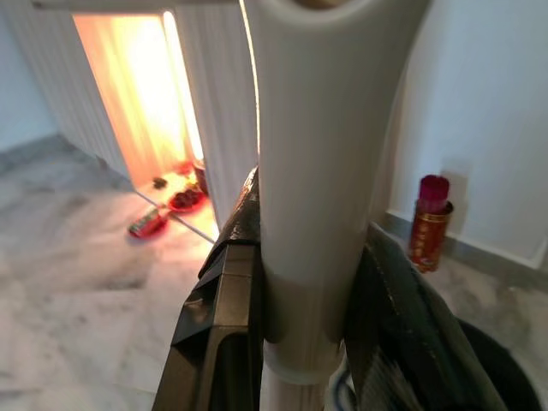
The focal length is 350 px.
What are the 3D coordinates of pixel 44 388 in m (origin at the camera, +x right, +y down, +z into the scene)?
(-0.586, 0.458, 0.862)

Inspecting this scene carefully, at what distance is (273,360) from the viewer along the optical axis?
89 millimetres

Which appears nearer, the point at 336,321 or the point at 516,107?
the point at 336,321

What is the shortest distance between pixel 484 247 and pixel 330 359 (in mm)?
1080

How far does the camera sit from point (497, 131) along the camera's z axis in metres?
0.84

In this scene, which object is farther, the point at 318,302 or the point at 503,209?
the point at 503,209

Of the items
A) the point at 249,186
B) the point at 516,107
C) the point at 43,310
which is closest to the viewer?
the point at 249,186

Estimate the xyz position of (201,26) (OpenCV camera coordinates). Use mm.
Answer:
(-175, -402, 777)

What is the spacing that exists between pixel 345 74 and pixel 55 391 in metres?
1.09

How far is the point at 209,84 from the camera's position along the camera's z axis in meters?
0.85

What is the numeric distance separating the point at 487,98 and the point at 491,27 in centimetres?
15.3

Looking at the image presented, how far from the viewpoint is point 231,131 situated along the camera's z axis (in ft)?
2.86

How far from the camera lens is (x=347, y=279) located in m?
0.07

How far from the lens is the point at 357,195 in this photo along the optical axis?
0.06 metres

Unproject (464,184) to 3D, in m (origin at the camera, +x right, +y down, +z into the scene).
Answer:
(0.508, -0.056, 0.954)

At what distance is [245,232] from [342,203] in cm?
2.4

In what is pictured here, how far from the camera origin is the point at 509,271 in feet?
3.19

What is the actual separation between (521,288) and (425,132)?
51.8cm

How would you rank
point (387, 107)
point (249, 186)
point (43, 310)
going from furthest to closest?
point (43, 310), point (249, 186), point (387, 107)

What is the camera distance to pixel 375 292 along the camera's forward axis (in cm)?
6.3

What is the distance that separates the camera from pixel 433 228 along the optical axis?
3.082ft

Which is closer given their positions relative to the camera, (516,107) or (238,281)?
(238,281)

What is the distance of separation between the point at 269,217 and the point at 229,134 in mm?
848
